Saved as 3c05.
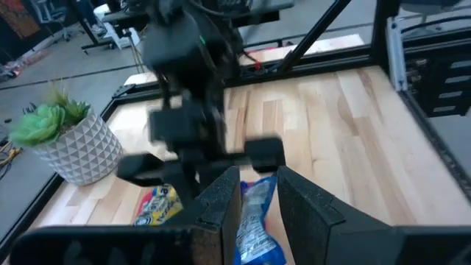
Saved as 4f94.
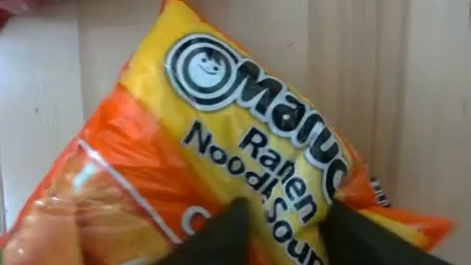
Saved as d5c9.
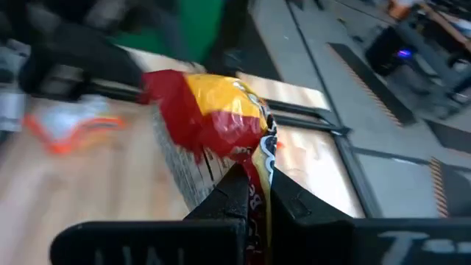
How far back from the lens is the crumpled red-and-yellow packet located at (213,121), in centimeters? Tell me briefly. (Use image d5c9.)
About 10.0 centimetres.
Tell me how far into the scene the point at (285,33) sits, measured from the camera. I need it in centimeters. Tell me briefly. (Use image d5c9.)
307.8 centimetres.
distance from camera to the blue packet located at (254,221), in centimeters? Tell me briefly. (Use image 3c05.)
Maybe 25.7 centimetres.
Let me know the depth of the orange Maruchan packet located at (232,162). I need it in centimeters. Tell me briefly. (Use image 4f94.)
Roughly 9.3 centimetres.
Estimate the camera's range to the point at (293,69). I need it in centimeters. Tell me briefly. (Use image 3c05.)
Its depth is about 60.0 centimetres.
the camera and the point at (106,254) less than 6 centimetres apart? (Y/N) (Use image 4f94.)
N.
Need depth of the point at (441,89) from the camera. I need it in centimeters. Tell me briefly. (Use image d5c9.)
Close to 274.7 centimetres.
